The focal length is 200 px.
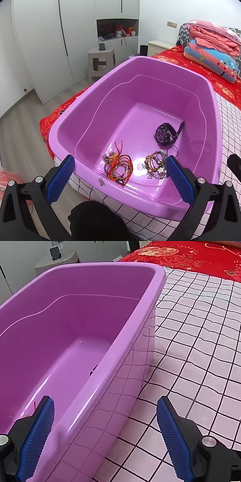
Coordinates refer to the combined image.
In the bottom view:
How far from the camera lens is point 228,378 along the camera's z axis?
0.348 meters

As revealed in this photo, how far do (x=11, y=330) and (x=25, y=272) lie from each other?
1.353 m

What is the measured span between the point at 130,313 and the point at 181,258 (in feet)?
1.943

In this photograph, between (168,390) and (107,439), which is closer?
(107,439)

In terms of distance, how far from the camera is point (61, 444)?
128mm

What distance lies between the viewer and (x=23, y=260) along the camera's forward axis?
131.3 centimetres

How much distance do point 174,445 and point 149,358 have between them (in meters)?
0.283

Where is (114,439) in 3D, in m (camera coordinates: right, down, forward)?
(-0.008, 0.118, 0.293)

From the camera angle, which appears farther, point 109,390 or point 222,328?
point 222,328

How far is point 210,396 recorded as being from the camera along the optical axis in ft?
1.087

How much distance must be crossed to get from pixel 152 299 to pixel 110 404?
0.425 feet

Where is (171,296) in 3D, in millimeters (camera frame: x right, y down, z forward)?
(153, -189, 560)

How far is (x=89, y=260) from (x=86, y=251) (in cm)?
10.5

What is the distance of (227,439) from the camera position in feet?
0.908

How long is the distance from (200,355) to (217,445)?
0.344m

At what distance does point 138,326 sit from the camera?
0.653ft

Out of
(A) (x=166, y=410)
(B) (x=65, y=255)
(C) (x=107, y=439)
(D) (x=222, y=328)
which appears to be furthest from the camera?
(B) (x=65, y=255)

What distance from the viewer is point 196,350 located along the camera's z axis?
402mm

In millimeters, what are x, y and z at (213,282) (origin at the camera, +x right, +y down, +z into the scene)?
(317, -260, 595)

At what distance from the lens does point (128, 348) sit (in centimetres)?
18.3

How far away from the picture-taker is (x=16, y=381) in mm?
350

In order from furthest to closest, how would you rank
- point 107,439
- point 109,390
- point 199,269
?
point 199,269 → point 107,439 → point 109,390

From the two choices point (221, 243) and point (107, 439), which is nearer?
point (107, 439)
